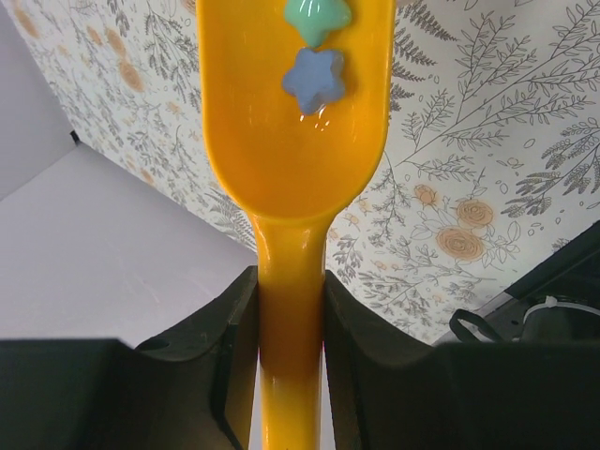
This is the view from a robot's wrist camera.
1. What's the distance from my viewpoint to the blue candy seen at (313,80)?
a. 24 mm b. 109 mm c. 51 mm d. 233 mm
b
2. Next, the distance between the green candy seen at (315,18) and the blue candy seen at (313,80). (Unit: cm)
1.6 cm
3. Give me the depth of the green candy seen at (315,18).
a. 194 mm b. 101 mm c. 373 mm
b
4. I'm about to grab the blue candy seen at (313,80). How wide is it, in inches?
0.7 in
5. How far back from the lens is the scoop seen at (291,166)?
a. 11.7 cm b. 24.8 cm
a
